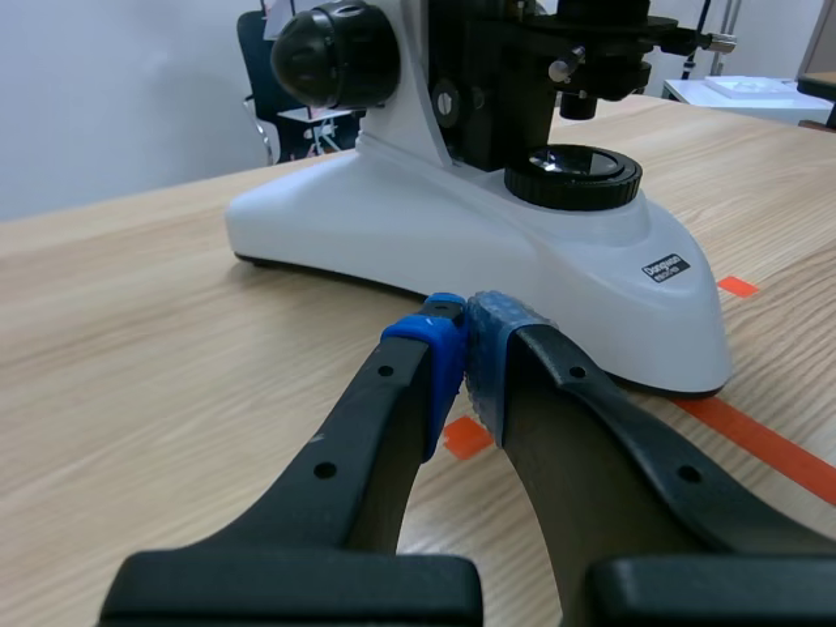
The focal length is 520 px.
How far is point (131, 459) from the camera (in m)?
0.211
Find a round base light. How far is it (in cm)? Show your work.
Position in the image: (575, 175)
Edge pixels: (504, 173), (638, 182)
Size in the image = sqrt((638 - 504)^2 + (182 - 173)^2) = 134 px
True size: about 6.2 cm
Depth = focal length * true size / size in the image = 520 * 6.2 / 134 = 24.1 cm
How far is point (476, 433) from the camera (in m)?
0.221
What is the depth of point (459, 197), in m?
0.267
